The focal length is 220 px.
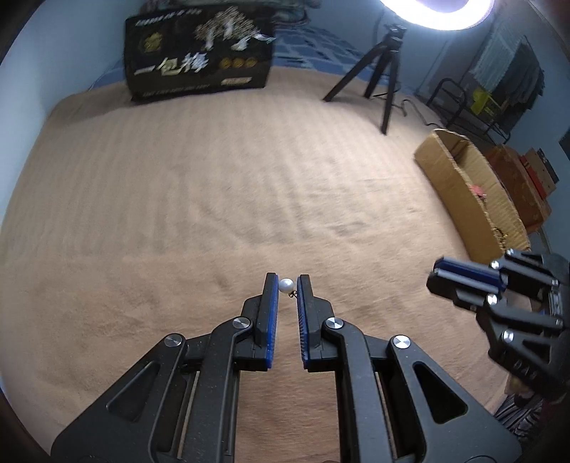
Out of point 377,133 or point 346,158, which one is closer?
point 346,158

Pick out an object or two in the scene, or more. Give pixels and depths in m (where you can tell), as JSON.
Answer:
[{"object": "tan blanket", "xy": [214, 199], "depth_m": 0.199}, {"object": "cardboard box", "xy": [460, 185], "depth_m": 0.227}, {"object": "black printed bag", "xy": [200, 68], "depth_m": 0.250}, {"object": "black tripod", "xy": [389, 89], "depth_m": 0.288}, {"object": "white pearl earring", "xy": [286, 284]}]

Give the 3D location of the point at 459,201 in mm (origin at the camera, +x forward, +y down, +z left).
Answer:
(236, -33, -243)

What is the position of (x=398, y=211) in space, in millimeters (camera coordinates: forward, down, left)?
(239, -16, -134)

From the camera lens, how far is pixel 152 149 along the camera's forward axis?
0.707ft

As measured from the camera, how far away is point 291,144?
0.849 feet

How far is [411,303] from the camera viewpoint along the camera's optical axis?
0.600 ft

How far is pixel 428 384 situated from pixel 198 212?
0.660 feet

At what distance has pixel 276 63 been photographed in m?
0.436

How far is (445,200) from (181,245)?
34.5cm

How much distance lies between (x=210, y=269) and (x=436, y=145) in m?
0.333

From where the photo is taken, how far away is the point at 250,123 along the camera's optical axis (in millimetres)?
268

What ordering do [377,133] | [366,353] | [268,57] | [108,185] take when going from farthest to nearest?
[377,133] > [268,57] > [108,185] > [366,353]

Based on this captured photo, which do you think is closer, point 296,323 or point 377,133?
point 296,323

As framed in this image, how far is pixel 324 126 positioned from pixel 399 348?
300 millimetres

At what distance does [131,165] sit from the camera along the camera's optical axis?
199mm

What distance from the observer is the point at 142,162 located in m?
0.204

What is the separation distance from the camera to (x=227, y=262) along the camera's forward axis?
0.173m
